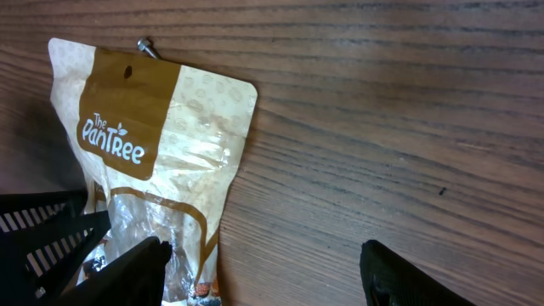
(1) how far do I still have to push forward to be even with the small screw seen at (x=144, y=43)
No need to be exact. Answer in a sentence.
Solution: Depth-wise, along the approach, the small screw seen at (x=144, y=43) lies in front of the fingers by 10 centimetres.
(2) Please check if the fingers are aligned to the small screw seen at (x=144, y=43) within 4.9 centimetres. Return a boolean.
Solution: false
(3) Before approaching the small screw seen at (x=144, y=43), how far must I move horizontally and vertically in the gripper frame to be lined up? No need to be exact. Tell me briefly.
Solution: The gripper should go 7 centimetres left and 6 centimetres up.
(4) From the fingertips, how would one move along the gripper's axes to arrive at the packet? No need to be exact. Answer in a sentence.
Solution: The arm brings its fingertips to the packet by translating the gripper 7 centimetres left, 3 centimetres up and 8 centimetres forward.
